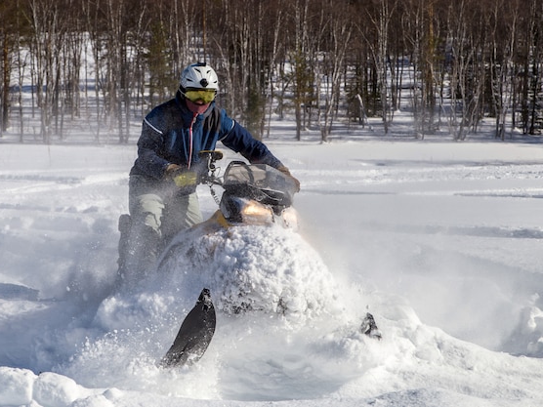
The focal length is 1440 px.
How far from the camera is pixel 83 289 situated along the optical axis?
11811 millimetres

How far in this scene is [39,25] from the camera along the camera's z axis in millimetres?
75739

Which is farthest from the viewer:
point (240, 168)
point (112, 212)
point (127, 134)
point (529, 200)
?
point (127, 134)

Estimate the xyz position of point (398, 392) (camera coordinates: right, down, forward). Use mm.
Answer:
(583, 866, 6566)

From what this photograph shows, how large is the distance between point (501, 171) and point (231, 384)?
36.6m

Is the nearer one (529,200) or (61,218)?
(61,218)

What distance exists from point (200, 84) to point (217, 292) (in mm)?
2789

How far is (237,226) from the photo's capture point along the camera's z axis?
27.1ft

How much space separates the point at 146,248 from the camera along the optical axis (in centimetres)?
982

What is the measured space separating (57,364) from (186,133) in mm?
3095

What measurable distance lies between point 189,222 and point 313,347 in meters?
3.41

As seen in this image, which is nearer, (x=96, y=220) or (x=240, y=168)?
(x=240, y=168)

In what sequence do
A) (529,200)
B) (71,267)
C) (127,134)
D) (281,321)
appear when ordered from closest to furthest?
(281,321)
(71,267)
(529,200)
(127,134)

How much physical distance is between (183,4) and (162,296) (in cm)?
6907

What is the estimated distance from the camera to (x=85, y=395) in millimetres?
6241

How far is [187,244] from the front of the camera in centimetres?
852

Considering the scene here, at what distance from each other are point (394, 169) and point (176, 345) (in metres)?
41.3

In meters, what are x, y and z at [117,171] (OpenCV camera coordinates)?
(-4.49, -0.94, 41.88)

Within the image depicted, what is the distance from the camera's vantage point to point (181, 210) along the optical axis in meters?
10.8

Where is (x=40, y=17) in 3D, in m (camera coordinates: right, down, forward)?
(-12.68, -10.24, 78.74)

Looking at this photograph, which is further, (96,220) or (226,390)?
(96,220)

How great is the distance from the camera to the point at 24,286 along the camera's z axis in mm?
12815

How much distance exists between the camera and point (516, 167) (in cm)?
4674
